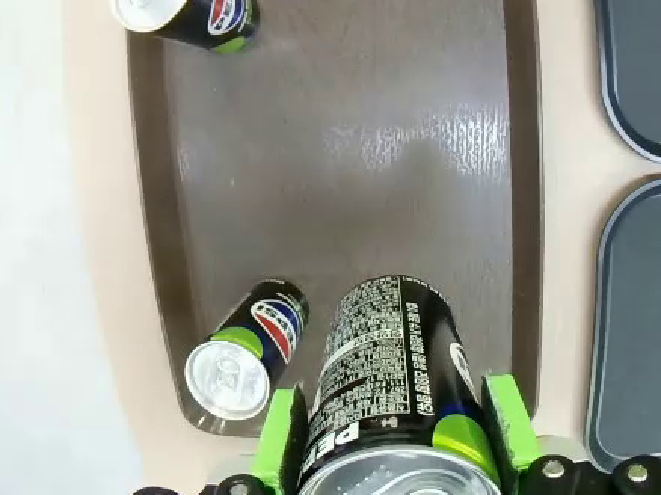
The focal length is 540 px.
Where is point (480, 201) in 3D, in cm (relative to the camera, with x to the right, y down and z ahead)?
(10.5, -3.3, 37.1)

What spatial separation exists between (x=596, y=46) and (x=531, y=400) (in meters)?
0.269

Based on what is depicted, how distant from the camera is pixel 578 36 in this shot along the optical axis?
333 mm

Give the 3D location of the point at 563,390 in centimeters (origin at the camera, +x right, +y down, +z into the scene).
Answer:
(18.7, 11.6, 40.1)

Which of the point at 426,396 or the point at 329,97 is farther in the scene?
the point at 329,97

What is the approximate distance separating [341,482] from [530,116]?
29.8 centimetres

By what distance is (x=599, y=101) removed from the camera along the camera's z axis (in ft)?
1.122

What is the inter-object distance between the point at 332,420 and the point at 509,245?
0.283 metres

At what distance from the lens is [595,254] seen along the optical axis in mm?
370

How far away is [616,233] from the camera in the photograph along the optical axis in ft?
1.185

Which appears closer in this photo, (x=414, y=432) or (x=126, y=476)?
(x=414, y=432)

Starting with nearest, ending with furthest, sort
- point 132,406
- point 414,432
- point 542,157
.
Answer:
point 414,432, point 542,157, point 132,406

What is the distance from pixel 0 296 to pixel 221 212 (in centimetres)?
26.2

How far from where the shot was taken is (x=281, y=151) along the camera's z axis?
1.265 feet

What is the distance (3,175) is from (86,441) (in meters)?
0.271

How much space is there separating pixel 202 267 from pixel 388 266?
0.144 meters

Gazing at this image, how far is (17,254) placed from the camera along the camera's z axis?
1.486ft

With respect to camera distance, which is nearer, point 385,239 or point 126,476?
point 385,239

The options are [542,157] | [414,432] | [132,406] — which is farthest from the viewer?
[132,406]

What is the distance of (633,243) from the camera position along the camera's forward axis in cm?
36.1

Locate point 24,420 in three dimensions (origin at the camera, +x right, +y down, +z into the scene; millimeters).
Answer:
(-336, 181, 509)

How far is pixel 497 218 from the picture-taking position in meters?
0.372

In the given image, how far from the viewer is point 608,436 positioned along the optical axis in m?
0.404
